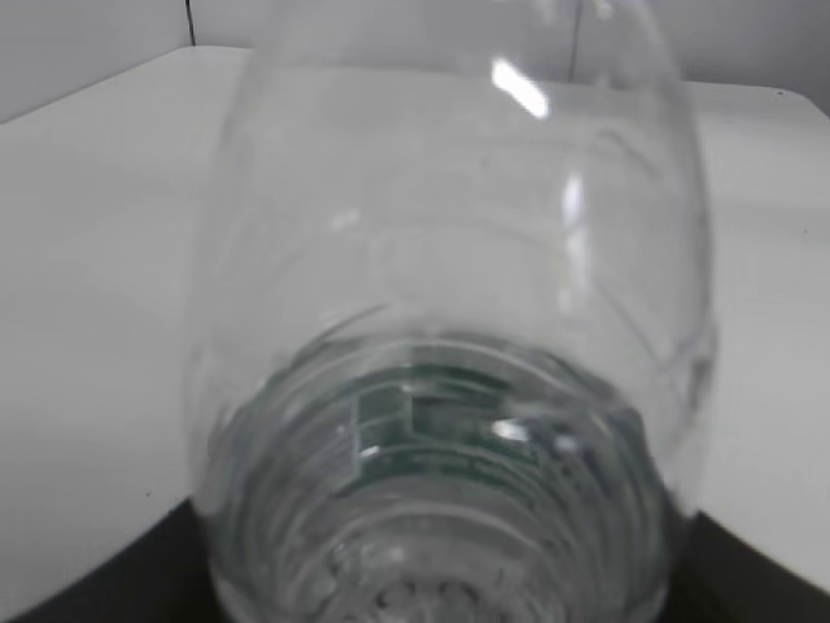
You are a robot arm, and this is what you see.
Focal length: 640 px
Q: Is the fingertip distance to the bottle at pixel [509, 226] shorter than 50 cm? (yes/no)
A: yes
